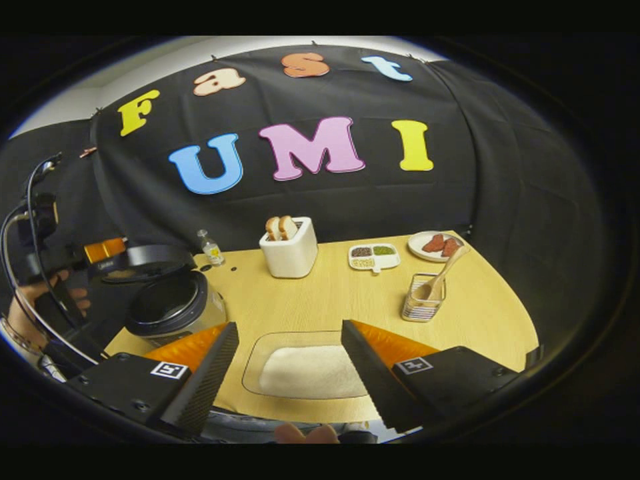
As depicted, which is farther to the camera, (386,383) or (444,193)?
(444,193)

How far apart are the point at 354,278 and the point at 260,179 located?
52.6cm

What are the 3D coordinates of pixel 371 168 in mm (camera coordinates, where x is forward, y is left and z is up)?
(699, -206, 308)

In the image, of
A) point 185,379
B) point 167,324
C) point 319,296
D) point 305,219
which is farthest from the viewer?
point 305,219

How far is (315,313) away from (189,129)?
2.900ft

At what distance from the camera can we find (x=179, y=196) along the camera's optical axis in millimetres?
729

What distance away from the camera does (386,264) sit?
0.589m

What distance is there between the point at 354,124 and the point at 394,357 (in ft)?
2.490

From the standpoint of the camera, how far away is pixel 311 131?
0.619m

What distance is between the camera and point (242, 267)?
2.325 feet

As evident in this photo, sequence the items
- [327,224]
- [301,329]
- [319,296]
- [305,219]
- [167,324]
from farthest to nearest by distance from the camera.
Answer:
[327,224]
[305,219]
[319,296]
[301,329]
[167,324]

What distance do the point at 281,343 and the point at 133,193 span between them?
41.61 inches

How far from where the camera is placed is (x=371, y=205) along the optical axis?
2.573 feet

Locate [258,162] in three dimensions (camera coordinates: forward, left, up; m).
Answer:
(0.679, 0.216, 0.337)

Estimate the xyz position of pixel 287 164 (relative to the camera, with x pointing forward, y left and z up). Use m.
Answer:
(0.691, 0.110, 0.320)

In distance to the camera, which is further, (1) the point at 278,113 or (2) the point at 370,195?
(2) the point at 370,195

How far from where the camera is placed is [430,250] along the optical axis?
23.37 inches

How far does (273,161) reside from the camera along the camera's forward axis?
0.680 metres

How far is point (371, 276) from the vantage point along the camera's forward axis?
0.562 metres

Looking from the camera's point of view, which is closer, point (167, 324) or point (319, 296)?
point (167, 324)

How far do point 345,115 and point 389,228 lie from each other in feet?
1.823

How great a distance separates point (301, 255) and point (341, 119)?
564 mm

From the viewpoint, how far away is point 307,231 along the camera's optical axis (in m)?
0.601
